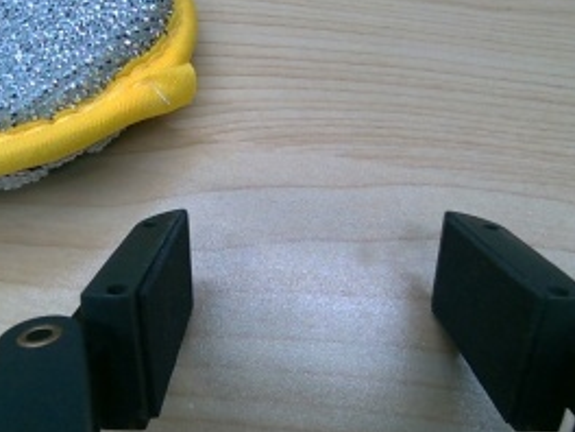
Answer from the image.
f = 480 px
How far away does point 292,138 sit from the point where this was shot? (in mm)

Looks like 133 millimeters.

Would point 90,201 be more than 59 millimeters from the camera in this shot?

Yes.

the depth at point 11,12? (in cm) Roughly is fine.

12 centimeters, roughly.

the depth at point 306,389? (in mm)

100 millimeters, roughly.

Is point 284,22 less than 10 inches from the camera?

Yes.

